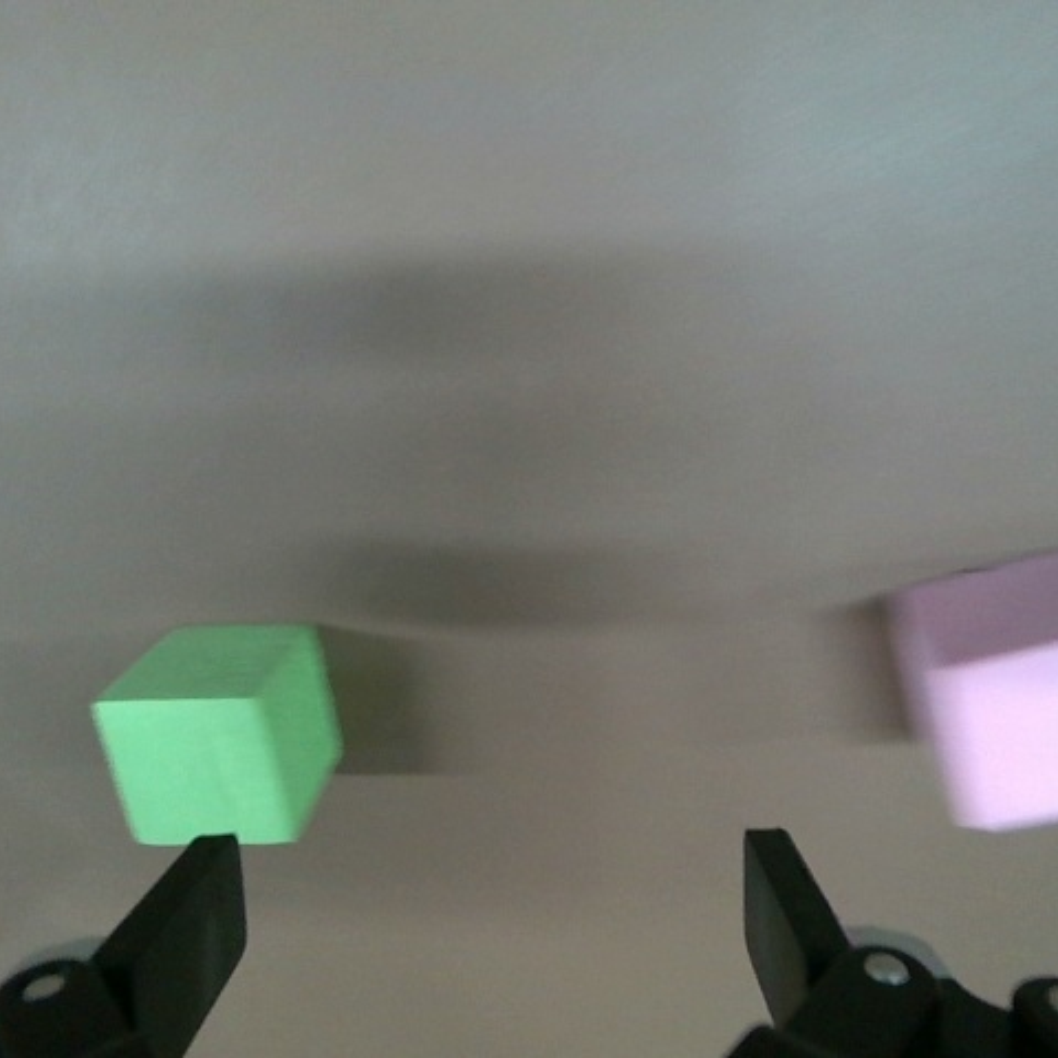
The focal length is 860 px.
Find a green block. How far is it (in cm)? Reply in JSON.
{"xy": [221, 732], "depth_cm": 28.5}
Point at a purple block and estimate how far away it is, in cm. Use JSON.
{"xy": [1048, 671], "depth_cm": 24.6}
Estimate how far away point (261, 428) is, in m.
0.310
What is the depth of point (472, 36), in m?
0.256
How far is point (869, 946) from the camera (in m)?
0.111
